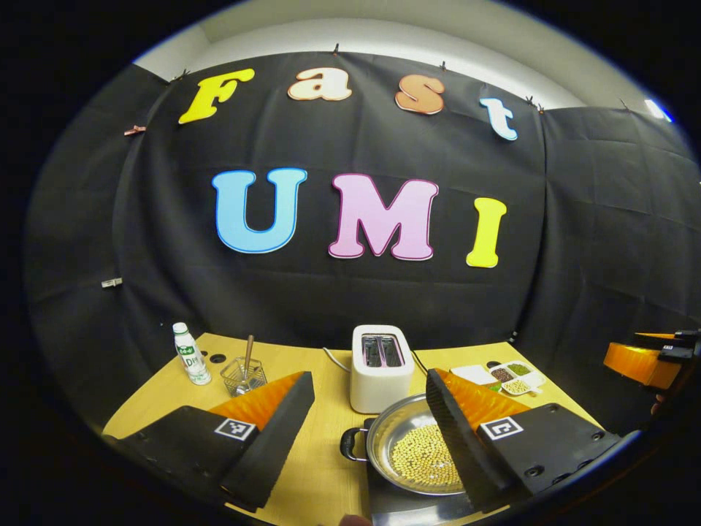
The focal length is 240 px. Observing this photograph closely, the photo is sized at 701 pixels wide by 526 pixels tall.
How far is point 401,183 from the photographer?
0.714 meters

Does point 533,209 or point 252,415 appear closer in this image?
point 252,415

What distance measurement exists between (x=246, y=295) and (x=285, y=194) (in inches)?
16.41

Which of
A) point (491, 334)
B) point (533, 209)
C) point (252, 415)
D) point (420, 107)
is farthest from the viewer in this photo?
point (491, 334)

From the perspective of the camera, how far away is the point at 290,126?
65.3cm

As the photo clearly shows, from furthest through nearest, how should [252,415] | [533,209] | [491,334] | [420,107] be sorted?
[491,334], [533,209], [420,107], [252,415]

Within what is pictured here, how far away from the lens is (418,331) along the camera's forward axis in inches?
32.64

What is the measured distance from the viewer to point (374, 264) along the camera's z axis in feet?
2.524

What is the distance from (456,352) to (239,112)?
4.042 feet

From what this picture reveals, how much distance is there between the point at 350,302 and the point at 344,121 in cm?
71.4

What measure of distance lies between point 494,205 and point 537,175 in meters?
0.334

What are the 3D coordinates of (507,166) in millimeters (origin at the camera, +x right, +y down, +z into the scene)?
(611, -441, 700)

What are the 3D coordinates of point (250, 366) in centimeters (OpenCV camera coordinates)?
(-25.0, 28.5, 48.6)

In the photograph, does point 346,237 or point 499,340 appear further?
point 499,340

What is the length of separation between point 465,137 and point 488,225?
391 mm

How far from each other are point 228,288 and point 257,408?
0.775m

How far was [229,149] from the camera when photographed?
2.147 feet

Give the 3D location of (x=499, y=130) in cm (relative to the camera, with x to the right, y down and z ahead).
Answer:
(59.8, -63.1, 66.6)

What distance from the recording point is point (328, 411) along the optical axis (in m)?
0.436

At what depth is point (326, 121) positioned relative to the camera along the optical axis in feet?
2.151

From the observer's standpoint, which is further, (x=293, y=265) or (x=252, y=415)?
(x=293, y=265)

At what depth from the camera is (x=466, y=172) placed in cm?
70.6

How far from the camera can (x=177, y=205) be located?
26.59 inches
